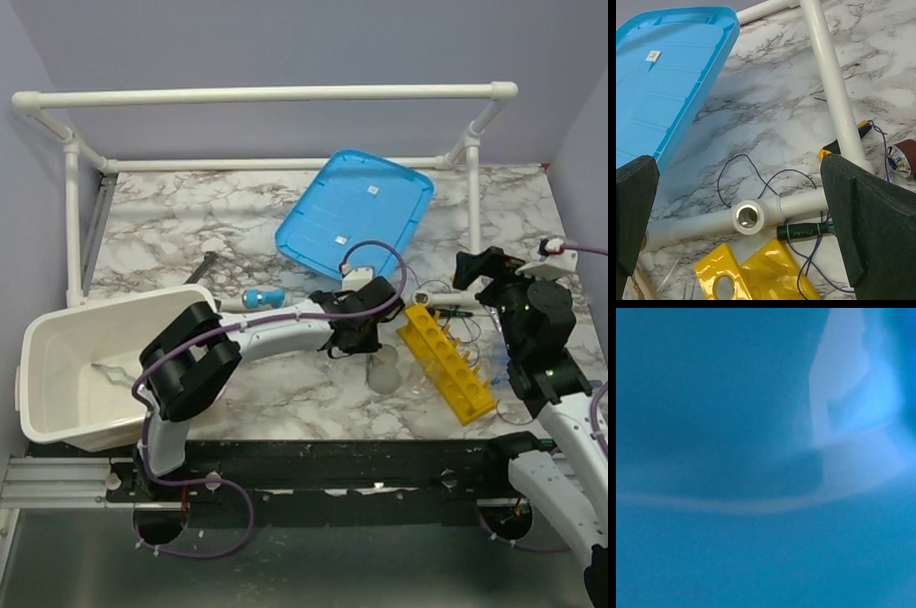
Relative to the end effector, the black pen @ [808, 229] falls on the right.
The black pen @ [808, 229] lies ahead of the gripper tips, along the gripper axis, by 1.6 in.
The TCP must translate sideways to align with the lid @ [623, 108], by 6.0 in left.
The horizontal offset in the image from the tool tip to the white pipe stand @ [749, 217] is 0.2 in right.
